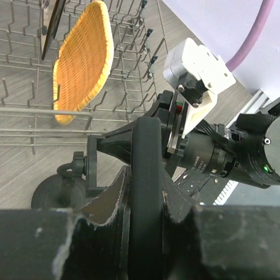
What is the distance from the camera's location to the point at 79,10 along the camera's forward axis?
64.6 cm

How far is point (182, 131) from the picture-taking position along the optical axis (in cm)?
21.0

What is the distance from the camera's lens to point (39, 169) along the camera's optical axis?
458 mm

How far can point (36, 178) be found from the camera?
1.474 feet

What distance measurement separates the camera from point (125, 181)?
11.5 centimetres

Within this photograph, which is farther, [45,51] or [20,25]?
[20,25]

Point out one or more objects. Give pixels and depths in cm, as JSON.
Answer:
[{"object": "green light", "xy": [266, 168], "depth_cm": 17.3}]

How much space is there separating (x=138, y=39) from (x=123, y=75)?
163mm

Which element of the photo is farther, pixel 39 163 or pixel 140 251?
pixel 39 163

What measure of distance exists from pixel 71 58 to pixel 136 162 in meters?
0.444

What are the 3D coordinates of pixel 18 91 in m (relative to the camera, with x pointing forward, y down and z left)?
(0.501, -0.103, 0.260)

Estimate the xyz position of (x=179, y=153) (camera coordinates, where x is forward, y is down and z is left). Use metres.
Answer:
(0.218, 0.013, -0.038)

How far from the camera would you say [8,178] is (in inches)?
17.05

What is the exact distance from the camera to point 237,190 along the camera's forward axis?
0.600 m

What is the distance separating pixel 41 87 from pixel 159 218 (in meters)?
0.514

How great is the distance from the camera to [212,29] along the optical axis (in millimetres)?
794

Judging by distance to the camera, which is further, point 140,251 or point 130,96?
point 130,96

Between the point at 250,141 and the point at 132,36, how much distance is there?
1.882 feet
